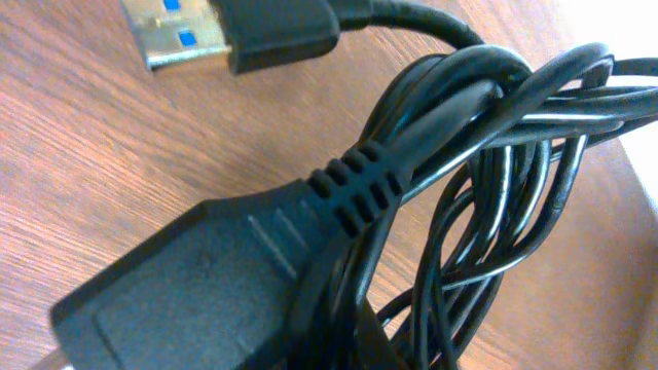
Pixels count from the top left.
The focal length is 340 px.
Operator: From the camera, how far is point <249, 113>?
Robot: 22.2 centimetres
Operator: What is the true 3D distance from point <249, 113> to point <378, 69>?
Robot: 12.0 centimetres
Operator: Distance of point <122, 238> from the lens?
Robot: 18.9 centimetres
